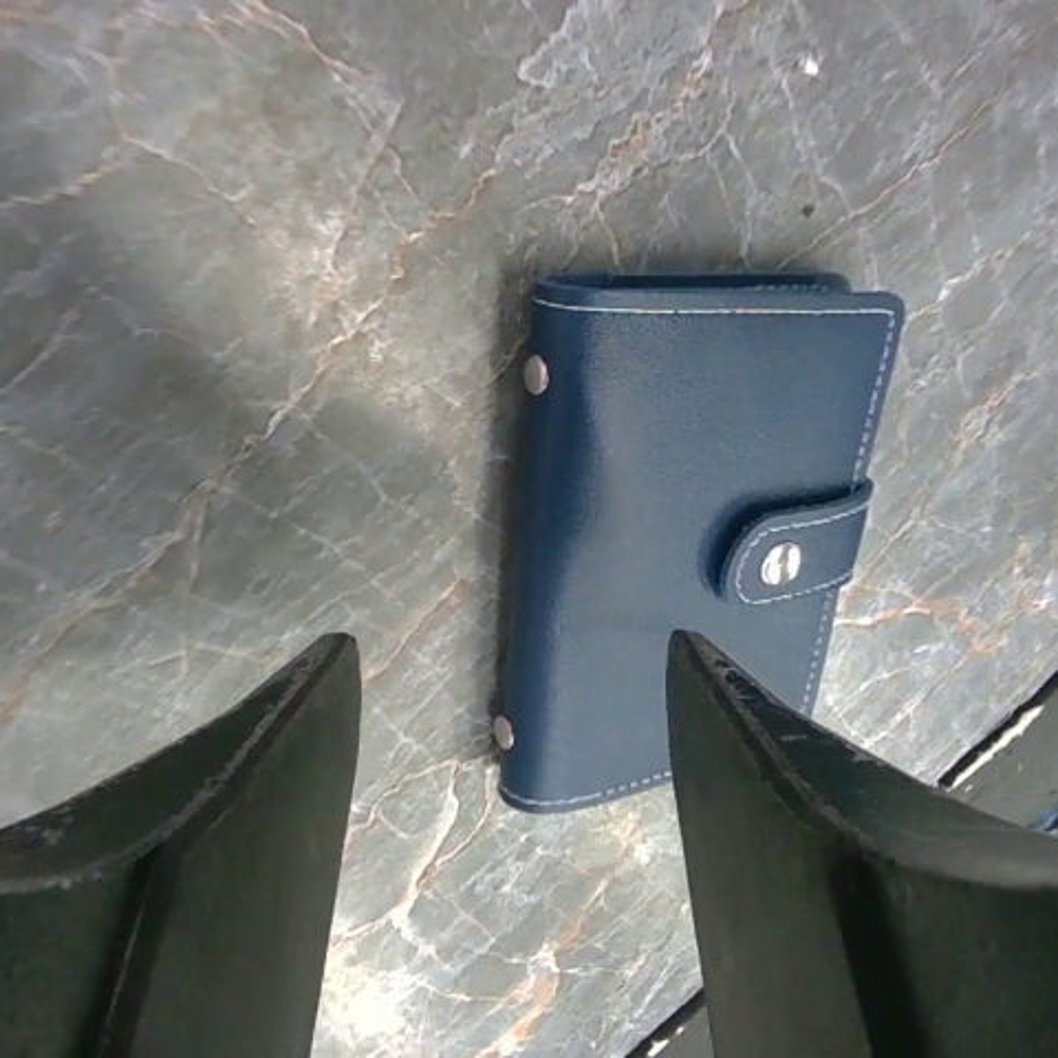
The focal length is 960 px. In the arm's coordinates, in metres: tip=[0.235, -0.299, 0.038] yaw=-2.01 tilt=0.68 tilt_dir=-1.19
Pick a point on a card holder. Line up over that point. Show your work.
Card holder: pixel (710, 375)
Spot straight below the gripper: (426, 573)
Offset right in the image ≈ 0.047 m
Offset up in the image ≈ 0.036 m
Image right, in the arm's axes = (cos(yaw), sin(yaw)) = (cos(-2.01), sin(-2.01)) = (-0.425, -0.905)
Image up, in the arm's axes = (-sin(yaw), cos(yaw)) = (0.905, -0.425)
Move = offset right × image right + offset up × image up = 0.047 × (-0.425, -0.905) + 0.036 × (0.905, -0.425) = (0.013, -0.058) m
Target = tip + move = (0.235, -0.299) + (0.013, -0.058) = (0.248, -0.357) m
Distance to move = √(0.013² + (-0.058)²) = 0.059 m
Lined up already (within 0.02 m)? 0.059 ≥ 0.02, so no
